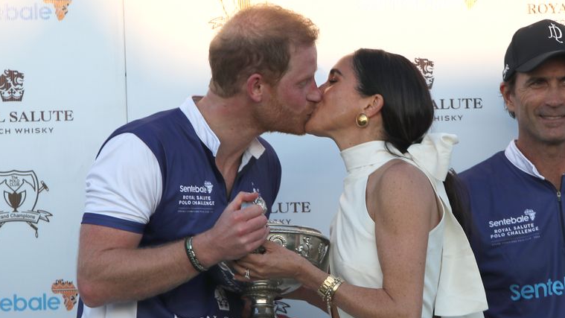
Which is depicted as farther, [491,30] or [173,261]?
[491,30]

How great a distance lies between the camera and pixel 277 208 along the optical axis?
7.16 meters

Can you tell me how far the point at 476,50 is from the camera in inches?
284

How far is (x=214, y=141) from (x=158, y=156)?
37cm

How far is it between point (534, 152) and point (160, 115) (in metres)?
1.83

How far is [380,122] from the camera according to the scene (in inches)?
226

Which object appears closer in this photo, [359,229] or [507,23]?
[359,229]

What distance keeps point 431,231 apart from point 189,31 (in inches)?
82.3

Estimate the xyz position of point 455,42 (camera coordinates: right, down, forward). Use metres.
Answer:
(0.76, -0.51, 7.19)

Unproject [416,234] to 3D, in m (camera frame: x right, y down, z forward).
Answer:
(0.42, 0.24, 5.16)

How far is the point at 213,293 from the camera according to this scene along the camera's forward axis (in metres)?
5.78

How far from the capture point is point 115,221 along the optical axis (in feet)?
17.3

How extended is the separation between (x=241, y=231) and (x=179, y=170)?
0.63 m

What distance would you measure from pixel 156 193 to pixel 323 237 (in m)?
0.58

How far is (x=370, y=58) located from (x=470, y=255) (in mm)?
796

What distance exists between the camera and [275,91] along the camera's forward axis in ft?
19.7

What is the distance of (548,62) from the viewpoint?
6.88 m

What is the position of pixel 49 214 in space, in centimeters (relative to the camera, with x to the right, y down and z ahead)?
(-99, 24, 698)

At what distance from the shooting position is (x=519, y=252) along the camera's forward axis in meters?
6.64

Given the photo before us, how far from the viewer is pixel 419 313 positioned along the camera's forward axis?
5141mm

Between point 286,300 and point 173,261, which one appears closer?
point 173,261
